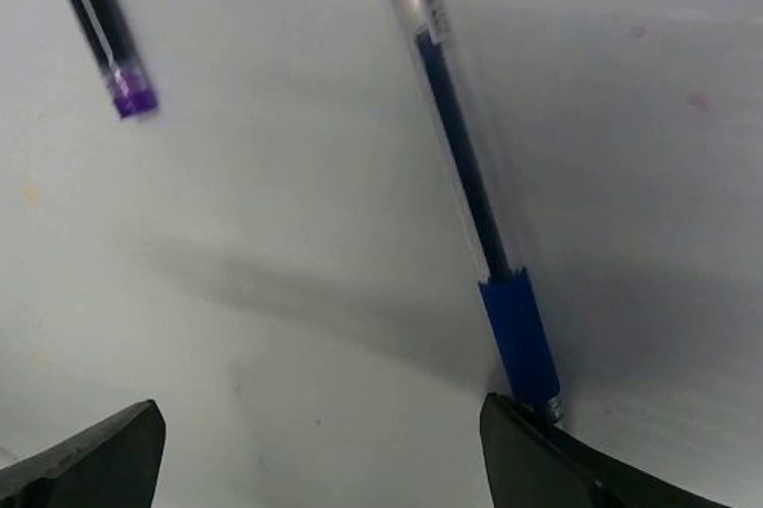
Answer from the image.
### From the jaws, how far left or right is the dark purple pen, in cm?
Left: 5.3 cm

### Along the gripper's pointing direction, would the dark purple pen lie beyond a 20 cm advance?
No

